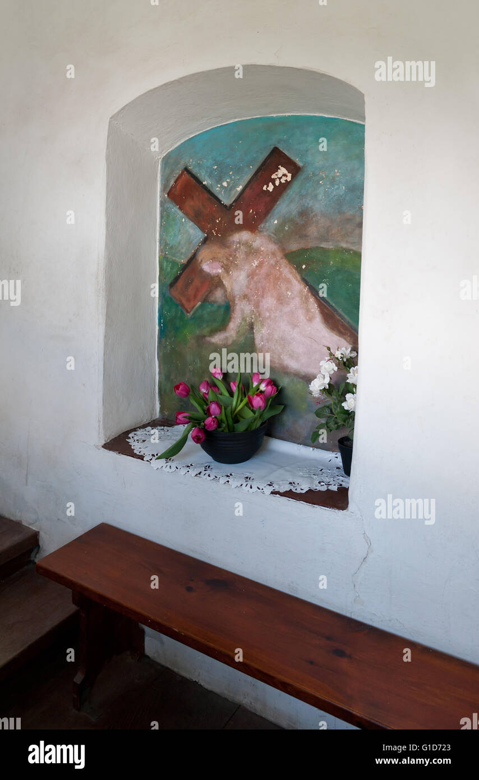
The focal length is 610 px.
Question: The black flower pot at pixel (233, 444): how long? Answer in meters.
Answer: 0.2 m.

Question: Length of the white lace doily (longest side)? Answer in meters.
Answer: 0.7 m.

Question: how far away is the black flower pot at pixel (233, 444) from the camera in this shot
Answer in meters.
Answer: 2.0 m.

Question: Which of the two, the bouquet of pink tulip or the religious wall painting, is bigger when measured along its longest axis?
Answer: The religious wall painting.

